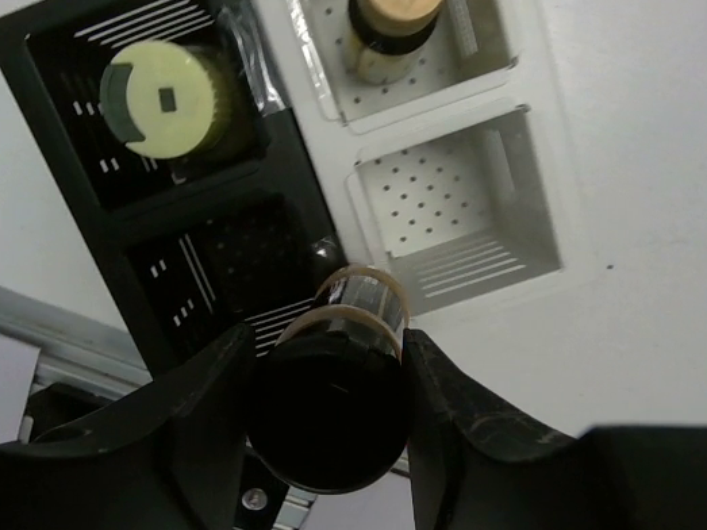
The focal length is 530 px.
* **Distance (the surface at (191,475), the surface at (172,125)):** 0.17 metres
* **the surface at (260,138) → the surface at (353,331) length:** 0.12 metres
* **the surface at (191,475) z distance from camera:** 0.09 metres
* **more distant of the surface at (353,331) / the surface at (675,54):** the surface at (675,54)
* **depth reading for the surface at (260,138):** 0.23 metres
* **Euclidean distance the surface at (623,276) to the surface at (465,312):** 0.20 metres
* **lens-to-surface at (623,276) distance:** 0.38 metres
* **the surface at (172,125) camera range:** 0.22 metres
